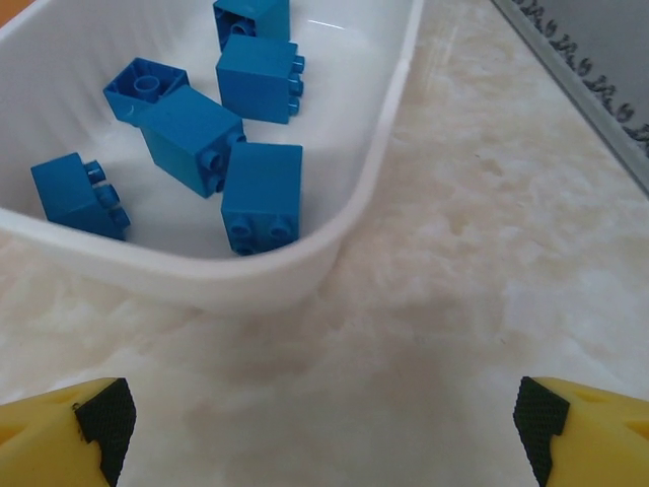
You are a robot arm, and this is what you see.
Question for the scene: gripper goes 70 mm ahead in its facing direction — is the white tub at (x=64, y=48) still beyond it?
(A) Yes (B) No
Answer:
(A)
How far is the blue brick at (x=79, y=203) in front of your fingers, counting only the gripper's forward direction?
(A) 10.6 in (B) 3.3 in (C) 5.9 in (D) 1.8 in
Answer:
(B)
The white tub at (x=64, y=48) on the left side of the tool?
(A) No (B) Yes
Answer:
(B)
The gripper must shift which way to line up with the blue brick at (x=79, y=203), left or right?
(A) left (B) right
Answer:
(A)
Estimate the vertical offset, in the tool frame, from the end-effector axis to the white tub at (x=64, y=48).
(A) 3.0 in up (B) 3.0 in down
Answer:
(A)
